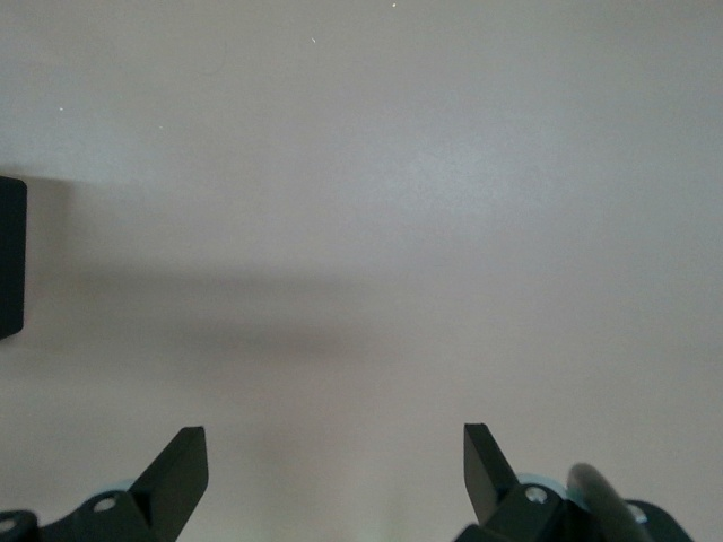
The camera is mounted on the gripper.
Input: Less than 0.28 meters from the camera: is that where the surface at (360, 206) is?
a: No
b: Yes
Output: a: No
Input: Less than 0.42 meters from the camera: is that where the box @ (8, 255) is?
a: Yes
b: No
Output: b: No
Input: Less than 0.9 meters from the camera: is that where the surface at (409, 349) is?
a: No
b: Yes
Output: b: Yes
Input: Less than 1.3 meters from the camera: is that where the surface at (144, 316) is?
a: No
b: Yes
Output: b: Yes
